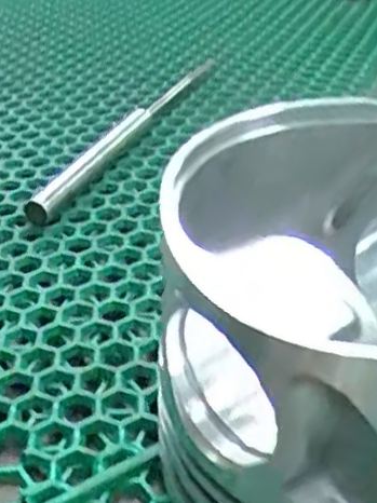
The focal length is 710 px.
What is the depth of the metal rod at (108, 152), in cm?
32.5
